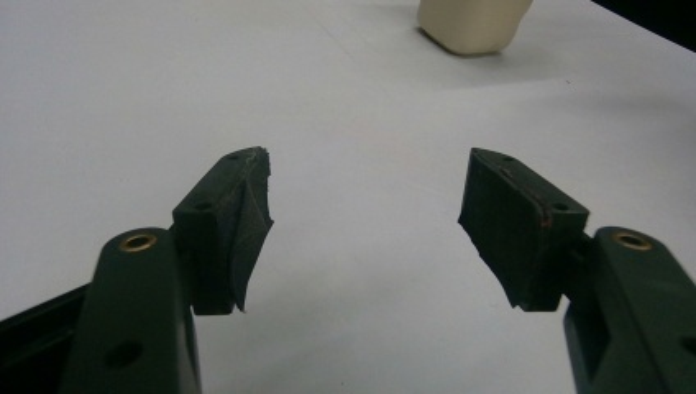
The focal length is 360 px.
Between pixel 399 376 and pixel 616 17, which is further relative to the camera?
pixel 616 17

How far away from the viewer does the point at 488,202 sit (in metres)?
0.10

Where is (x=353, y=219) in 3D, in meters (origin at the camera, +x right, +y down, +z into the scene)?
(0.003, 0.011, 0.180)

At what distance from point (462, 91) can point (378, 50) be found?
85 millimetres

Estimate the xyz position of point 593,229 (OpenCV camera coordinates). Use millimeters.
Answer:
(143, 18, 207)

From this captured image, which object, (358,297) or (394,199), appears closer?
(358,297)

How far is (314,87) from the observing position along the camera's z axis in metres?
0.26

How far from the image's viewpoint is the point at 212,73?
25.0 centimetres

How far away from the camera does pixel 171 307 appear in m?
0.06

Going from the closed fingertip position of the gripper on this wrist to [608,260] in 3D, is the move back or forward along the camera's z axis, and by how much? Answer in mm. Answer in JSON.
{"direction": "back", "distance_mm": 41}

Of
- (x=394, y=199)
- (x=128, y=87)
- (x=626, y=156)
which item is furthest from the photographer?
(x=626, y=156)

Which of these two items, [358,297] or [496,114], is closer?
[358,297]

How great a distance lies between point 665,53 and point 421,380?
581 millimetres

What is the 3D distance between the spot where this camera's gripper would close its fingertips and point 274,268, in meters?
0.07

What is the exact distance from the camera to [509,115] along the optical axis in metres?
0.28

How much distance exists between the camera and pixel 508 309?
16.0 cm

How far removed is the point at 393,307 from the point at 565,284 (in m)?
0.08

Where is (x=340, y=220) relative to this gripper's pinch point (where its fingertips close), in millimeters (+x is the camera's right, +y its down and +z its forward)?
(-9, 16, 70)

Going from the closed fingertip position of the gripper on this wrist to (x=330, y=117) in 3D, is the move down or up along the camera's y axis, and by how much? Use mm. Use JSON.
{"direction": "up", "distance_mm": 49}

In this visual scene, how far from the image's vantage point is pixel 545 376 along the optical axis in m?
0.14

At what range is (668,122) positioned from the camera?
0.33 meters

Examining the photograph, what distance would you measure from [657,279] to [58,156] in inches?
9.03

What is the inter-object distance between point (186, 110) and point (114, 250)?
167mm

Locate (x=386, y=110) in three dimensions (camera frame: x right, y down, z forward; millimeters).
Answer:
(27, -62, 255)

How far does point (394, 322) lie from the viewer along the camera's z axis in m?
0.15

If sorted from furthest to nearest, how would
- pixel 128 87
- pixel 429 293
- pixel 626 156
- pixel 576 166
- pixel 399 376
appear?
pixel 626 156 > pixel 576 166 > pixel 128 87 > pixel 429 293 > pixel 399 376

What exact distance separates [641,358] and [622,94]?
0.40 metres
